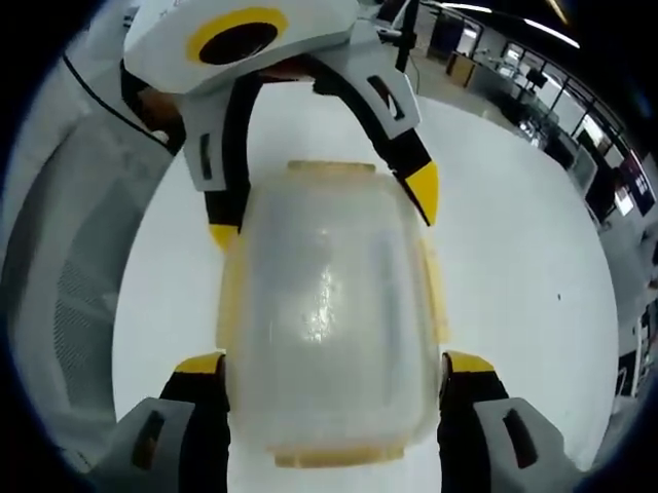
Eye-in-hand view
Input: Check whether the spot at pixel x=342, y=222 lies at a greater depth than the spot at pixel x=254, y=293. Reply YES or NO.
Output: YES
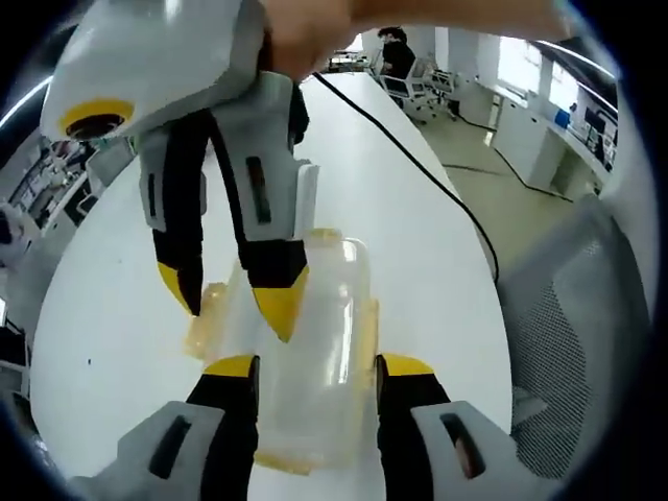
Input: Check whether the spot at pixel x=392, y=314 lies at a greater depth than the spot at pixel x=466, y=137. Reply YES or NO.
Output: NO
